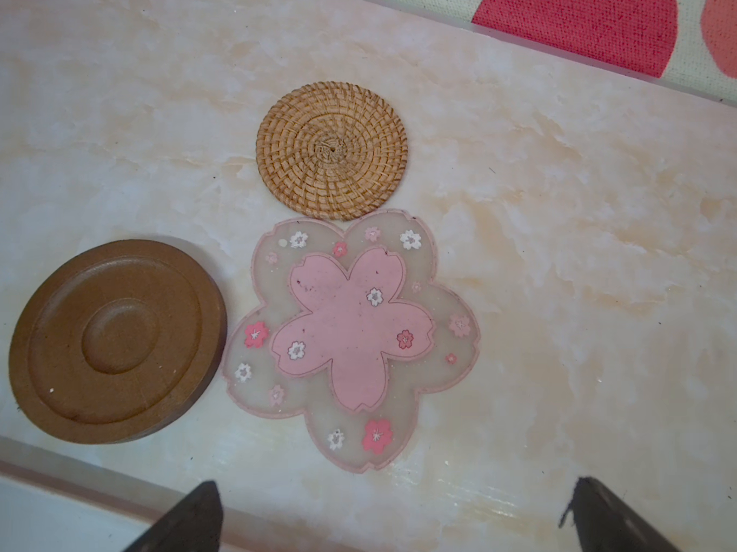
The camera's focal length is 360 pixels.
Prompt: Would a person carrying the tan rattan coaster at column 332, row 135 over to the brown round disc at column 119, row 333 have to move it toward the right or the left side of the photo?
Response: left

Prompt: Is the tan rattan coaster at column 332, row 135 narrow enough for the fingers, given they open to 60 millimeters? (yes/no)
Response: no

Prompt: Within the camera frame, is the brown round disc situated up or down from the tan rattan coaster at column 332, row 135?
Response: down

